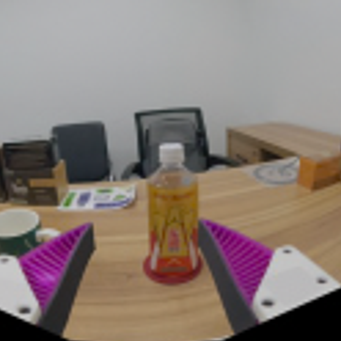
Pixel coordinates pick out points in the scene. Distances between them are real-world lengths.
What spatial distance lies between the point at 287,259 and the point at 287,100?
5.463ft

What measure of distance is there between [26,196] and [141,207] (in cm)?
29.1

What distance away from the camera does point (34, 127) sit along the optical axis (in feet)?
5.11

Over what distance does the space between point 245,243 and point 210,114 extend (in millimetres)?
1816

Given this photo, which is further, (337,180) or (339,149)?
(339,149)

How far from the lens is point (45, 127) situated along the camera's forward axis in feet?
5.18

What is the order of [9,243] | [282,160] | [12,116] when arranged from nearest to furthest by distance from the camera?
[9,243] → [282,160] → [12,116]

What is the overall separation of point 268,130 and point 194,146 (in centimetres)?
46.9

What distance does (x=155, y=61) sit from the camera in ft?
5.31

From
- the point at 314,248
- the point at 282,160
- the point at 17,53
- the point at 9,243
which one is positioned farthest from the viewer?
the point at 17,53

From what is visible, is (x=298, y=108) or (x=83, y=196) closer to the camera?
(x=83, y=196)

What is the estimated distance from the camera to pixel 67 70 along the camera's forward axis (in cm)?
148.7

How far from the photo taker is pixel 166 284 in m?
0.31

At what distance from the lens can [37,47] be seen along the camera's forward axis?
137.2 centimetres

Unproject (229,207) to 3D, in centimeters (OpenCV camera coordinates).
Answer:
(13.2, 8.6, 52.4)

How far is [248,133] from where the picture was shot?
4.289 ft

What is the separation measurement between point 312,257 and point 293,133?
104.6 cm

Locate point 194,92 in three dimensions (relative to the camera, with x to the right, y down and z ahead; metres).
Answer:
(0.186, -0.590, 1.759)

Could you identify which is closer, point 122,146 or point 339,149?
point 339,149

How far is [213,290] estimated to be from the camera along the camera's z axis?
0.29 m

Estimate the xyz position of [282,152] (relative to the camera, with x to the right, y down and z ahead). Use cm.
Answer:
(47.9, -6.0, 95.3)

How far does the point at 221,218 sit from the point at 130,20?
5.196ft

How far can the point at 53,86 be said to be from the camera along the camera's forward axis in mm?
1500
